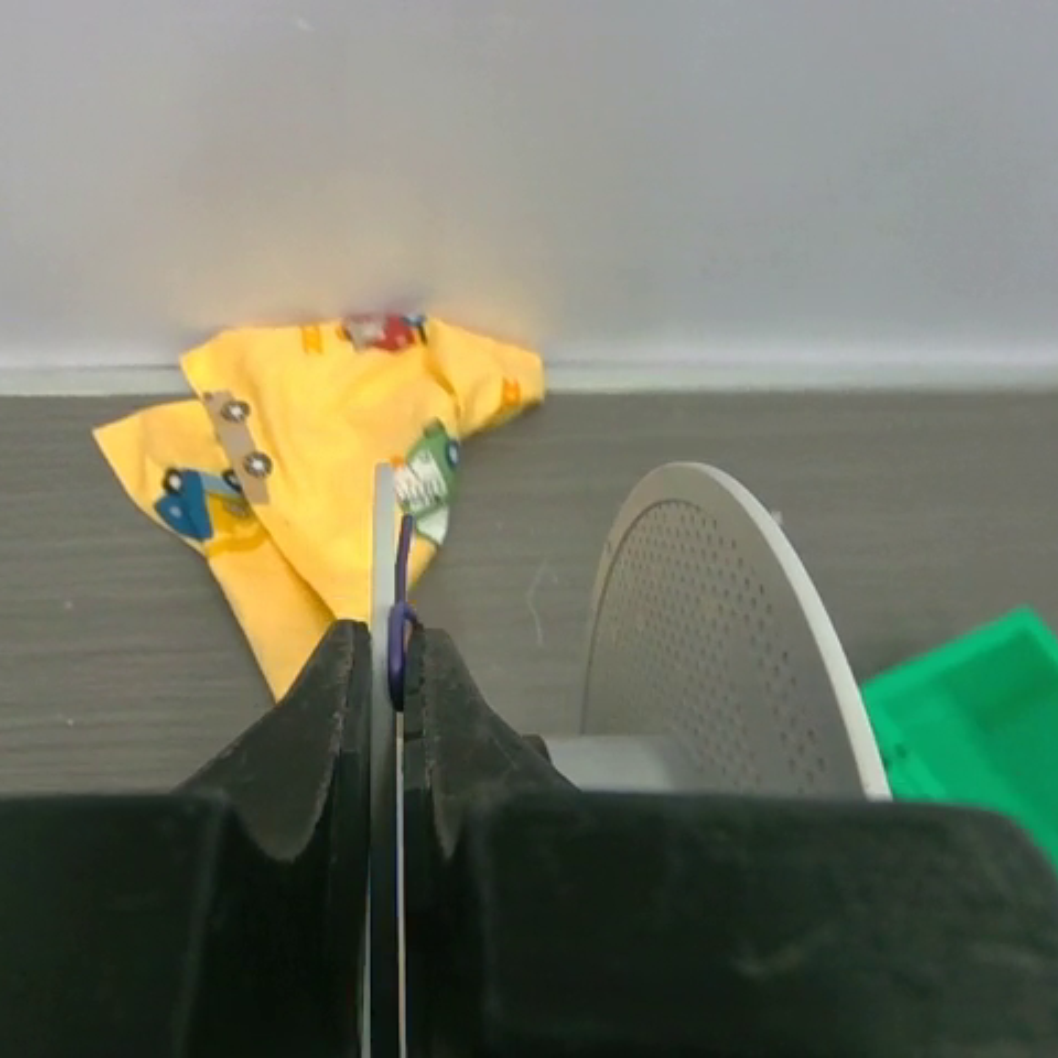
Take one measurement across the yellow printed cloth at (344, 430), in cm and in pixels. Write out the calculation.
True size ≈ 22.1 cm
Edges: (201, 552), (463, 329)
Apparent size = √((463 - 201)² + (552 - 329)²) = 344 px
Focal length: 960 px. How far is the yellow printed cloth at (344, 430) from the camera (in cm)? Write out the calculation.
Distance = focal length · true size / apparent size = 960 · 22.1 / 344 = 61.7 cm
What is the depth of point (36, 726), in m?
0.510
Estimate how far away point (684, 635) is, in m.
0.191
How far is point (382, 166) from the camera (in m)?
0.535
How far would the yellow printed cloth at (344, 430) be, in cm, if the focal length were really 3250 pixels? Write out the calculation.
Distance = focal length · true size / apparent size = 3250 · 22.1 / 344 = 208.8 cm
